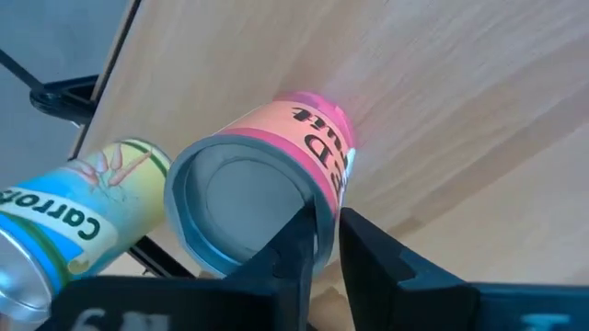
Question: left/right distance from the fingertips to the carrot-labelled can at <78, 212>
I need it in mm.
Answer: Maybe 122 millimetres to the left.

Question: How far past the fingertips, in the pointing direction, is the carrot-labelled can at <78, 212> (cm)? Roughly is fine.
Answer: 4 centimetres.

